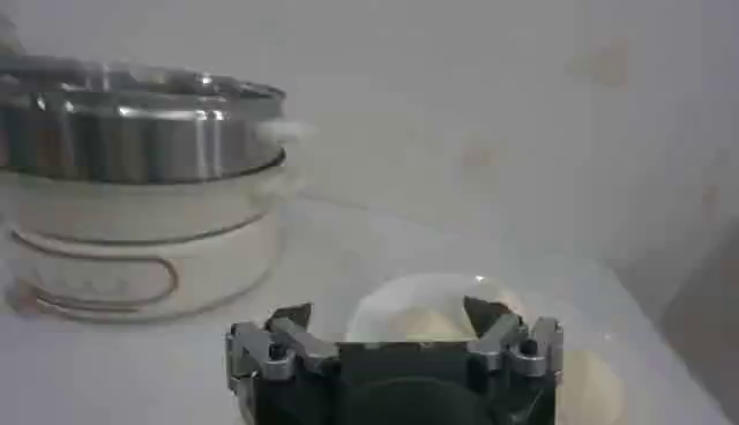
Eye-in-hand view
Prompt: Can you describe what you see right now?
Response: My gripper is over a pale surface, with a white dish holding pale, rounded items in front of it and a cream-coloured cooker with a metal upper part to the left.

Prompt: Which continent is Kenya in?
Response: Africa.

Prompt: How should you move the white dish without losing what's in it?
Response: Keep it level and move slowly.

Prompt: Any idea how far the point at 325,77 is from the steamer seen at 140,128?
Response: 42 cm

